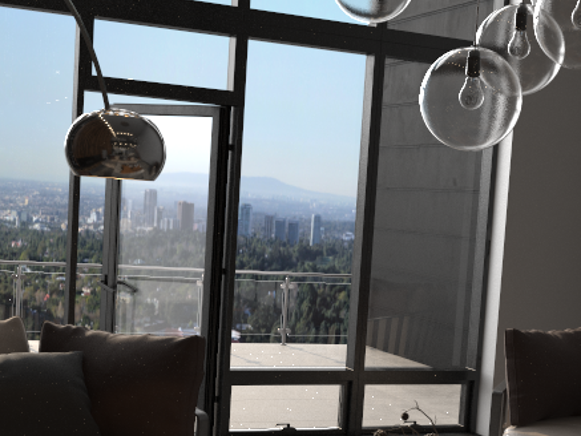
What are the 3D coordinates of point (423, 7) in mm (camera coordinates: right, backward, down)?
(818, -7209, -1279)

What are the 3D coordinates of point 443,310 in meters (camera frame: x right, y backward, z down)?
(0.97, -7.34, 0.59)

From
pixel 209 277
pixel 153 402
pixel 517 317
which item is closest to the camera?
pixel 153 402

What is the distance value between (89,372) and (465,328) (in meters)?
3.23

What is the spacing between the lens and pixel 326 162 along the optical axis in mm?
7020

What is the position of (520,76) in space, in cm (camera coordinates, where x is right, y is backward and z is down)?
(59, -301, -36)

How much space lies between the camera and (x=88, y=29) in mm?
6398

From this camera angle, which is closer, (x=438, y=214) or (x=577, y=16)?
(x=577, y=16)

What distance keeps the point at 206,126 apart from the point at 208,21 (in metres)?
0.60

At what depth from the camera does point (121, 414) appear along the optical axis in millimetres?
4726

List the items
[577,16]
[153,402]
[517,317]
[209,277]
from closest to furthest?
1. [577,16]
2. [153,402]
3. [209,277]
4. [517,317]

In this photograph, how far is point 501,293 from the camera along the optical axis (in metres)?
7.18

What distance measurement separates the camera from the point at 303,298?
23.0ft

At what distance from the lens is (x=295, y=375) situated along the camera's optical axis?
6881mm

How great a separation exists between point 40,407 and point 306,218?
2736 mm

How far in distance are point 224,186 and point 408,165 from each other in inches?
47.1

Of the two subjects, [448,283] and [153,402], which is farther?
[448,283]

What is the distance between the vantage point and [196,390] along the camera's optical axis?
4.76 meters

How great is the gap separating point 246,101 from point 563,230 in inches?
85.4

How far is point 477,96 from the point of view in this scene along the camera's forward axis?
261cm

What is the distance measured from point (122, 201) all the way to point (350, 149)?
55.5 inches

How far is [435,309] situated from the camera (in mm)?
7318
